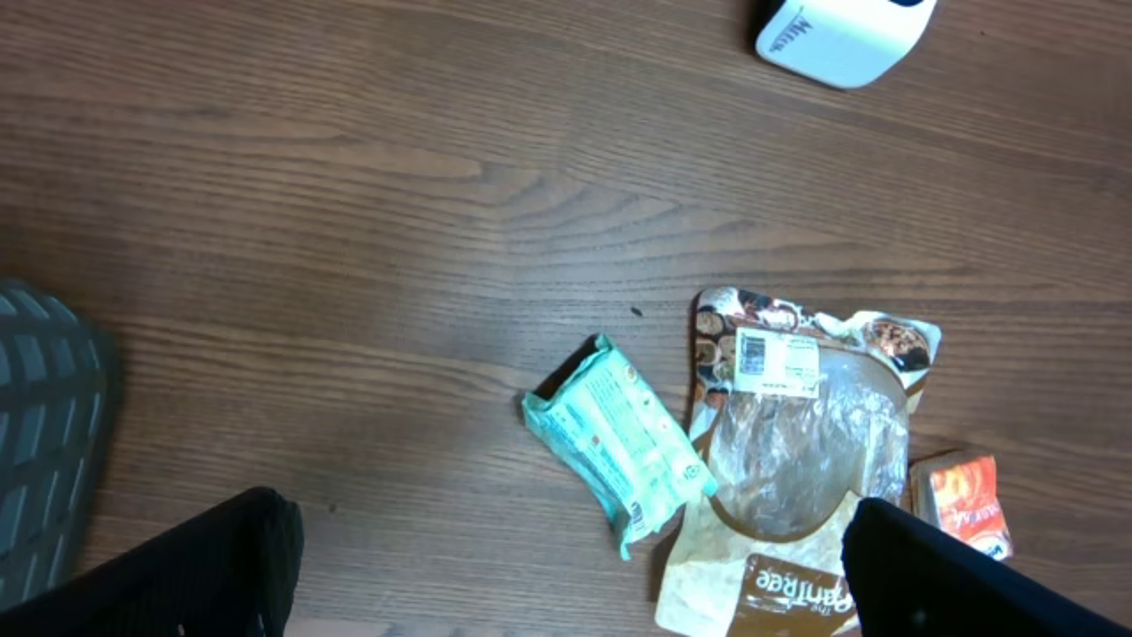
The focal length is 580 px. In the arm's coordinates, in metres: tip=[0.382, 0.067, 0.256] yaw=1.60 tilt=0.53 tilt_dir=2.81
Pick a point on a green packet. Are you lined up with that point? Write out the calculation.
Green packet: pixel (607, 427)
Spot straight below the gripper: (478, 389)
Gap right in the image ≈ 0.074 m
Gap up in the image ≈ -0.020 m
Image right, in the arm's axes = (cos(yaw), sin(yaw)) = (cos(1.60), sin(1.60)) = (-0.029, 1.000)
Image up, in the arm's axes = (-sin(yaw), cos(yaw)) = (-1.000, -0.029)
Move = gap right × image right + gap up × image up = 0.074 × (-0.029, 1.000) + (-0.020) × (-1.000, -0.029) = (0.018, 0.075) m
Goal = tip + move = (0.382, 0.067) + (0.018, 0.075) = (0.400, 0.142) m
Distance to move = √(0.018² + 0.075²) = 0.077 m
Lined up (within 0.02 m)? 0.077 ≥ 0.02, so no
